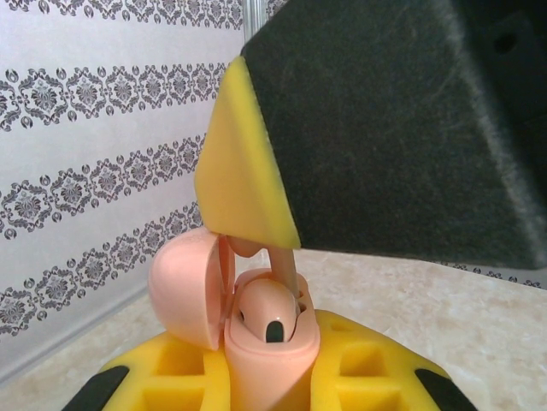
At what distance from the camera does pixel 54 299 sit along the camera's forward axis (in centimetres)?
49.6

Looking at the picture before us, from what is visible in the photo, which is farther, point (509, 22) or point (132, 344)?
point (132, 344)

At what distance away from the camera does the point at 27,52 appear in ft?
1.369

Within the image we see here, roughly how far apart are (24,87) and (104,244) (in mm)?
252

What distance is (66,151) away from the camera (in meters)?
0.477

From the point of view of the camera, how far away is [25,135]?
0.431 metres

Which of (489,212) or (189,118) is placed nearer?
(489,212)

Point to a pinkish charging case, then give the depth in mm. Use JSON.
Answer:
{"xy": [271, 364], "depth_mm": 62}

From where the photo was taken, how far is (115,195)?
55.4 cm

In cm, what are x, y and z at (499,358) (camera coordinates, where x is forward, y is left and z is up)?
(42.9, -29.9, -19.3)

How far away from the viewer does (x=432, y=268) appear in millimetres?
624

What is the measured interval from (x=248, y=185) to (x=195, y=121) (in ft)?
2.128

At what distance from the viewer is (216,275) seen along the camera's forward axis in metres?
0.072

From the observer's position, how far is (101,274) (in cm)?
55.4

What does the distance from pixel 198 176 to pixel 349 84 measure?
0.041m

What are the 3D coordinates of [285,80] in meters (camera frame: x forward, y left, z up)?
(0.055, -0.003, 0.021)

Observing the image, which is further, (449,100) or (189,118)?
(189,118)
